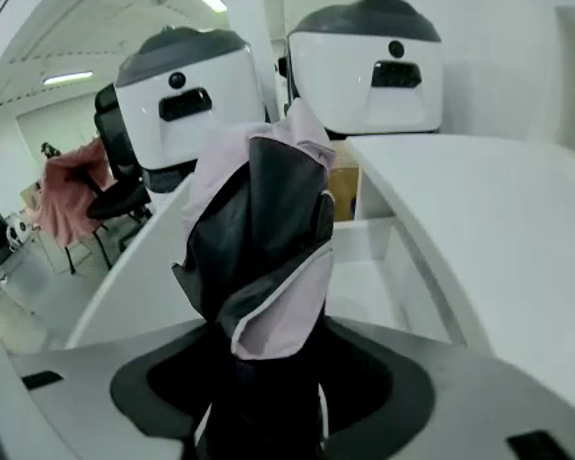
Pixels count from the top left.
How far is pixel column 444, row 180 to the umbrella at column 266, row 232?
0.182 metres.

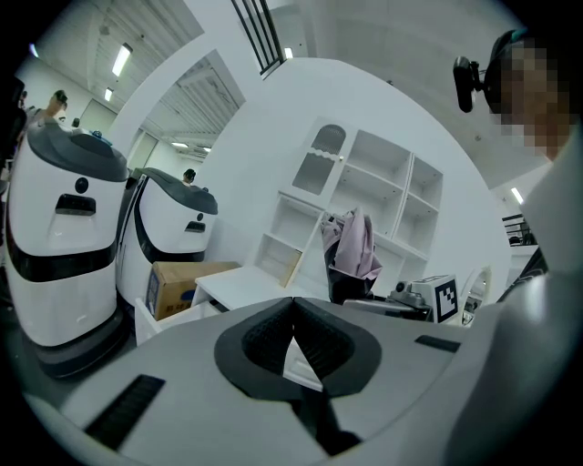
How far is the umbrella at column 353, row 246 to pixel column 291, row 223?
0.901 metres.

